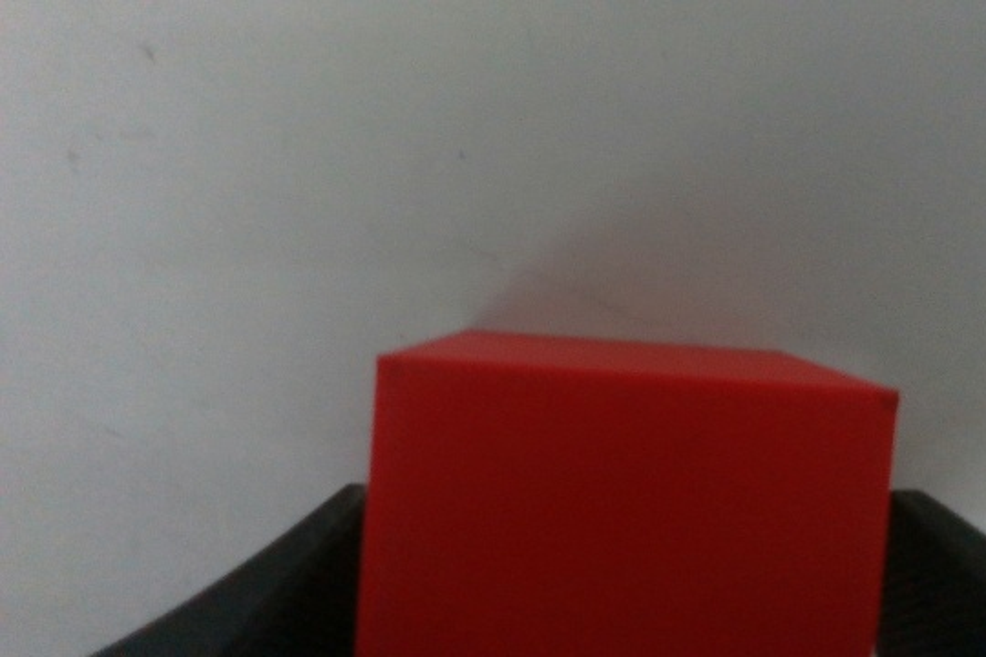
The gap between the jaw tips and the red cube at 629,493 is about 3 centimetres.
